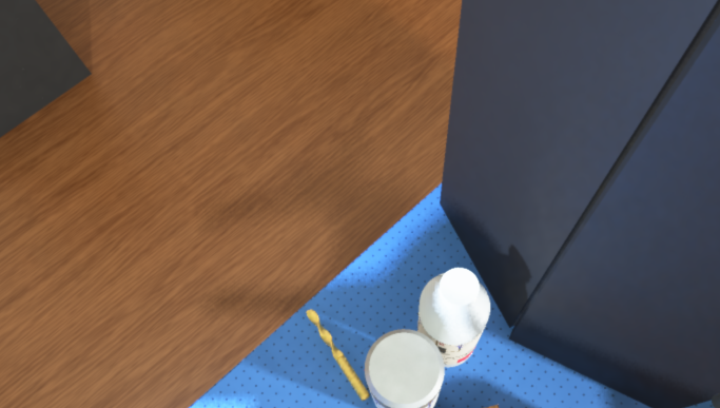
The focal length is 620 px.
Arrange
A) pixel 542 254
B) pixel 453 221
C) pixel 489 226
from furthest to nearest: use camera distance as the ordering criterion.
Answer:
pixel 453 221 → pixel 489 226 → pixel 542 254

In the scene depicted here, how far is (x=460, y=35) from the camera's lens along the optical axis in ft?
1.434

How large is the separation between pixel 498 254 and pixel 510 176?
0.424ft

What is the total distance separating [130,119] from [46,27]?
0.856ft

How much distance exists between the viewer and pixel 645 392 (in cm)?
55.5

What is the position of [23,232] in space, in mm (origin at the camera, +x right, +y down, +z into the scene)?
(-760, 65, 1418)

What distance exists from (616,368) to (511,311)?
0.351 feet

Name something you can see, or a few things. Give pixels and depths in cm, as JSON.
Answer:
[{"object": "can", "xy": [404, 374], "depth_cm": 50.0}, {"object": "bottle", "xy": [453, 314], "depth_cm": 48.8}]

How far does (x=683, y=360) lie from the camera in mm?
449

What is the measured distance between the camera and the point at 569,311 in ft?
1.569

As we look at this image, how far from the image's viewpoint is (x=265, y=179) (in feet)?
4.695

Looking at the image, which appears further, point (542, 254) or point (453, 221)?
point (453, 221)

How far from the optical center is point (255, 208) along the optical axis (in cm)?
140.2

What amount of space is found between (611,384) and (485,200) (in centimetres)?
22.6

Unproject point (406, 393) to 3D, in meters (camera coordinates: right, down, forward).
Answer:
(0.037, 0.153, 0.494)

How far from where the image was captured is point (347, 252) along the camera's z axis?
134.1 cm

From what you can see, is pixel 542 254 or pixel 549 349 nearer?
pixel 542 254

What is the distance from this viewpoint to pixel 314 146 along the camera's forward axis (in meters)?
1.460
